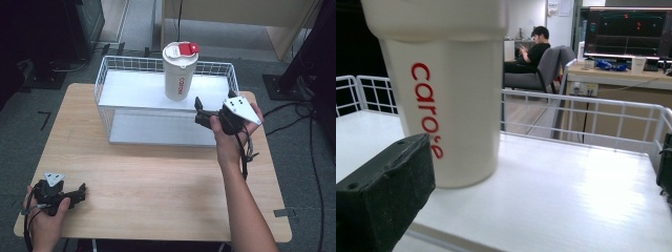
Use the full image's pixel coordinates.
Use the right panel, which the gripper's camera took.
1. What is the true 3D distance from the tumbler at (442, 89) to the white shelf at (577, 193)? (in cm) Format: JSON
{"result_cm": 11.9}
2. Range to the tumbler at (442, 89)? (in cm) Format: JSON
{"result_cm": 14.4}
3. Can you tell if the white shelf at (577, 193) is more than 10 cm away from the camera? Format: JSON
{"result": true}
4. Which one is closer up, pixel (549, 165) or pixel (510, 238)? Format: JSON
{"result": "pixel (510, 238)"}
